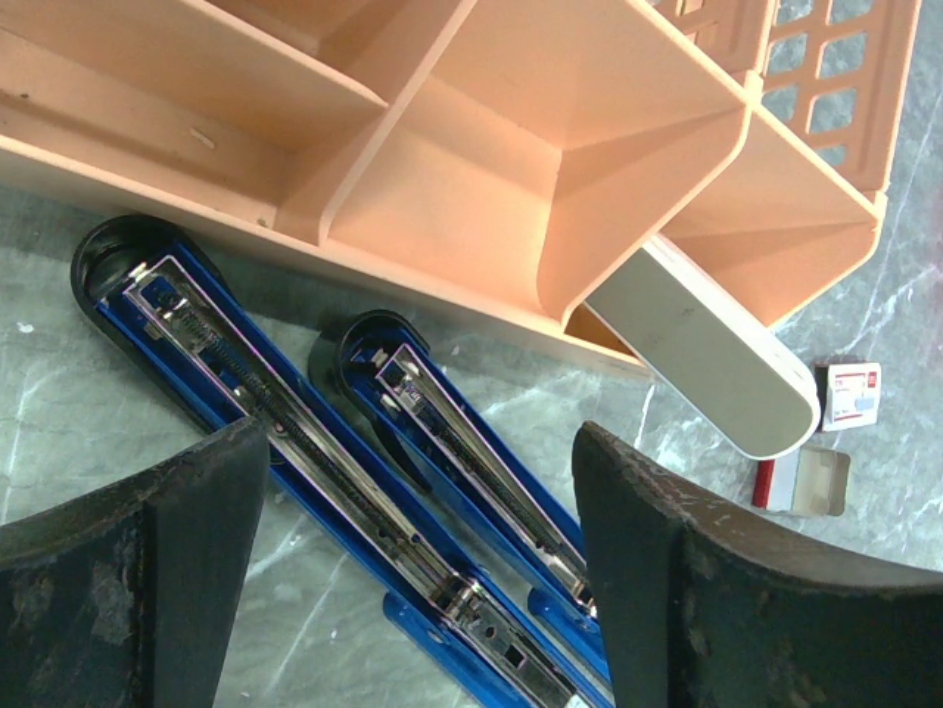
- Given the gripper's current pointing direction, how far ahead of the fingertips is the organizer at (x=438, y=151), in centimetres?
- 7.6 centimetres
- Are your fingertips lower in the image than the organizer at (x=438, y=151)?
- yes
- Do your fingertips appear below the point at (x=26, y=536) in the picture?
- no
